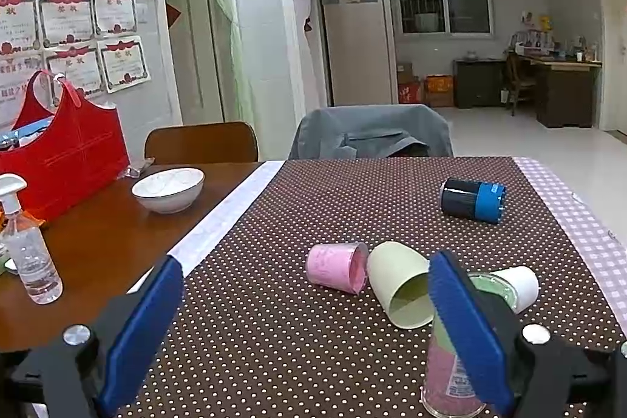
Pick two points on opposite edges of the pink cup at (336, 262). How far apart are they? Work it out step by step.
Actual size: about 5.8 cm
Edges: (335, 288), (338, 244)
Apparent size = sqrt((338 - 335)^2 + (288 - 244)^2) = 44 px
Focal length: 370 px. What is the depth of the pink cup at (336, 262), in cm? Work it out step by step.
Distance = focal length * actual size / apparent size = 370 * 5.8 / 44 = 48.8 cm
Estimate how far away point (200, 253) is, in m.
0.604
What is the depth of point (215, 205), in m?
0.788
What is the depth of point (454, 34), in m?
4.647
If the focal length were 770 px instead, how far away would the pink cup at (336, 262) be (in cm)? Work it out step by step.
Distance = focal length * actual size / apparent size = 770 * 5.8 / 44 = 101.5 cm
